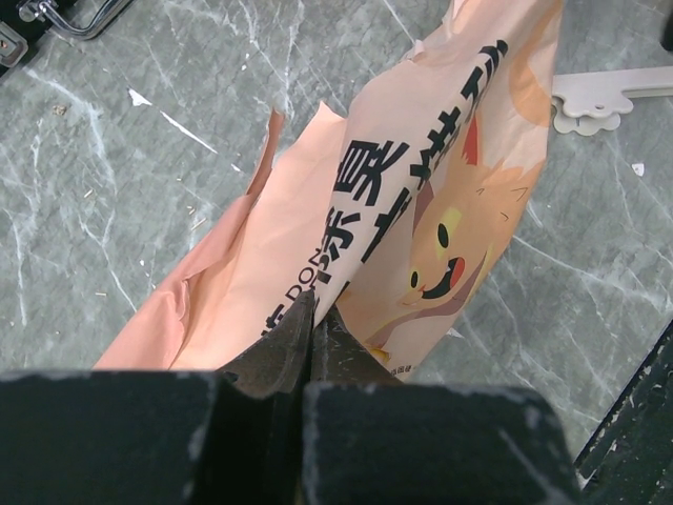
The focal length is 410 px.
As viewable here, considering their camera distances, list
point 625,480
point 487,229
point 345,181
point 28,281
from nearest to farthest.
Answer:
point 345,181, point 487,229, point 625,480, point 28,281

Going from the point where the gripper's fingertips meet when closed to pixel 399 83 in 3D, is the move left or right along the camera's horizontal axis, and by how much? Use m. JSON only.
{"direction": "right", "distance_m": 0.027}

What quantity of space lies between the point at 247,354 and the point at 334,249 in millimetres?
43

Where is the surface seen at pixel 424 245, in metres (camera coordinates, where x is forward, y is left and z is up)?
(0.182, -0.039, 0.004)

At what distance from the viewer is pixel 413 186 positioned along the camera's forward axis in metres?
0.124

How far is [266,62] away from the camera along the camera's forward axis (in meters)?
0.329

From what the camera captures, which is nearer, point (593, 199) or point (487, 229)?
point (487, 229)

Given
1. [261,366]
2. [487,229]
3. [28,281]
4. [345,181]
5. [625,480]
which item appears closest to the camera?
[261,366]

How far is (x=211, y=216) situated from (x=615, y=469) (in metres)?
0.324

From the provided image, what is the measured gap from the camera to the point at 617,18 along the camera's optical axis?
0.309 m

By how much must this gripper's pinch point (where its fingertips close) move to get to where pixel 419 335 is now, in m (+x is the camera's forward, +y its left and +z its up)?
(0.071, -0.051, -0.025)

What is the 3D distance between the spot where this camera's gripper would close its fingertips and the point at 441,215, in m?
0.073

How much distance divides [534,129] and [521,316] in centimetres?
14.0

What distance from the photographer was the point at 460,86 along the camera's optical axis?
5.05 inches

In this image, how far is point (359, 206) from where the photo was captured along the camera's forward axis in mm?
122

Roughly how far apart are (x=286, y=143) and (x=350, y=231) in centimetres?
21.5

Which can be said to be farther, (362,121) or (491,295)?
(491,295)

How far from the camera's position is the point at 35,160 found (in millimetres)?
334

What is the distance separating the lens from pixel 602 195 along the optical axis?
28.9 cm

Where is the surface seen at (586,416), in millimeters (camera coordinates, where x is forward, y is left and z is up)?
(268, -165, -106)

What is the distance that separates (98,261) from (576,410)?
0.359m

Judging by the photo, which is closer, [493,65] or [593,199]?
[493,65]

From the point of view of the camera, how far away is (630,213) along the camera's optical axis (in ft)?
0.936

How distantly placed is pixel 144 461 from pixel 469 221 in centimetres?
19.1

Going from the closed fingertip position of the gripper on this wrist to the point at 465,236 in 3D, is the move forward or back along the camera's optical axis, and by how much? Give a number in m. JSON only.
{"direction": "forward", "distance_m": 0.053}

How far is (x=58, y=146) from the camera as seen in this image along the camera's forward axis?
334 mm

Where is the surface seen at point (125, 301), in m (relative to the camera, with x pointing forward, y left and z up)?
(0.308, 0.158, -0.035)
